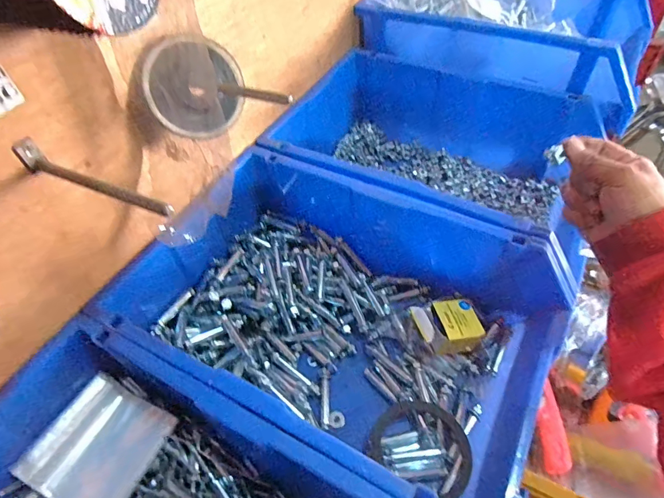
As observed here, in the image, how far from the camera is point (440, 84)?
2.271 feet

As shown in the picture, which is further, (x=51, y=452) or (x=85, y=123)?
(x=51, y=452)

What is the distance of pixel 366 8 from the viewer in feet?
2.20

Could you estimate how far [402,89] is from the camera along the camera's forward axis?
2.376 ft

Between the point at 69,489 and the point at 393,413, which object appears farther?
the point at 393,413

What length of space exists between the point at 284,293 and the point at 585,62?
0.52 metres

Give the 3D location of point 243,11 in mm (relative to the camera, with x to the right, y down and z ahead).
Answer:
(-101, -272, 475)

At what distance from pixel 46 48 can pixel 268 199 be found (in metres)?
0.32

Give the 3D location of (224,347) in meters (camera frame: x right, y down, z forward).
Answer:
(-0.135, 0.124, 0.520)

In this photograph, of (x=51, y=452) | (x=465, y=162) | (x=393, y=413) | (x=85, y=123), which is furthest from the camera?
(x=465, y=162)

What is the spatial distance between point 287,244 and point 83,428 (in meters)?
0.32

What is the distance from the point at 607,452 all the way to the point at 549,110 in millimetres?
499

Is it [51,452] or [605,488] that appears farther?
[605,488]

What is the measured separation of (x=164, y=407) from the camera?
0.44 m

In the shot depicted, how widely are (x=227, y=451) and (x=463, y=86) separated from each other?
62.7 centimetres

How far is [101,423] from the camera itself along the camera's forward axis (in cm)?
43.1

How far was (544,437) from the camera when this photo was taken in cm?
59.9

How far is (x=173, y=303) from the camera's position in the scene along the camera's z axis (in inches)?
20.10

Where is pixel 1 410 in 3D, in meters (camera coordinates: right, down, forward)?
(-0.306, 0.150, 0.384)

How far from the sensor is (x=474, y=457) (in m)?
0.43

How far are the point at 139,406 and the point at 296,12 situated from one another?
528 mm

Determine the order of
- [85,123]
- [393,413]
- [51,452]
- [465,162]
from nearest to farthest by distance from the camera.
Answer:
1. [85,123]
2. [51,452]
3. [393,413]
4. [465,162]

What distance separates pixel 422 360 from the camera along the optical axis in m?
0.52
